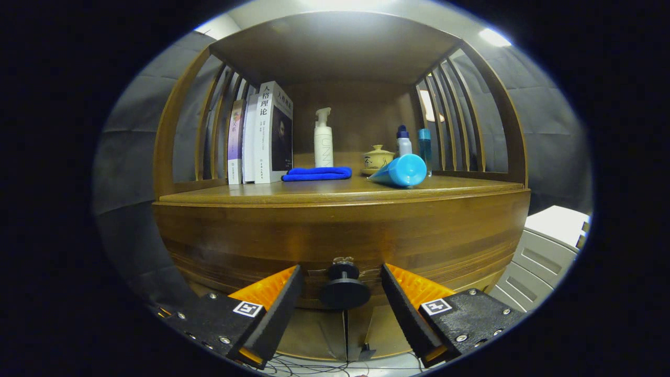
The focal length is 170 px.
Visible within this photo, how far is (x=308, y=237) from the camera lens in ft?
0.446

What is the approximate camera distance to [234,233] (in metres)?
0.136

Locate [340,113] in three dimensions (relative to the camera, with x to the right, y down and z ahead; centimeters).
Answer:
(0.4, -27.7, 45.3)

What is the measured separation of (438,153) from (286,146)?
0.412 meters

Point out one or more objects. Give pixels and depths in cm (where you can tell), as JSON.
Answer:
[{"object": "drawer", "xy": [340, 246], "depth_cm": 13.7}, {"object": "knob", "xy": [344, 289], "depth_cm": 10.9}, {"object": "cabinet", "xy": [172, 157]}]

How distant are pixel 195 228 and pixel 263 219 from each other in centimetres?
9.7

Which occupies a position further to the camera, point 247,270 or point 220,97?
point 220,97

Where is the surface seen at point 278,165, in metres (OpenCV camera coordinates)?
(-0.132, -0.074, 0.355)

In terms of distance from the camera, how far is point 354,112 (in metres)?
0.453

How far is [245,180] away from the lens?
1.062 feet

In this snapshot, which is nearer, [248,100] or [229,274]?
[229,274]

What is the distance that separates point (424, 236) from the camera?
13.6cm

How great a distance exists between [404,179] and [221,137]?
1.246 feet

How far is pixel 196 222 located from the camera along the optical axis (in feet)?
0.446

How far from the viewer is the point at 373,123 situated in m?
0.460

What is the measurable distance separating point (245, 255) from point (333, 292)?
0.094 metres

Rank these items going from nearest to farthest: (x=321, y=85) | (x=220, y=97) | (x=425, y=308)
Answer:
(x=425, y=308), (x=220, y=97), (x=321, y=85)

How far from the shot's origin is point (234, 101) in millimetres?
295
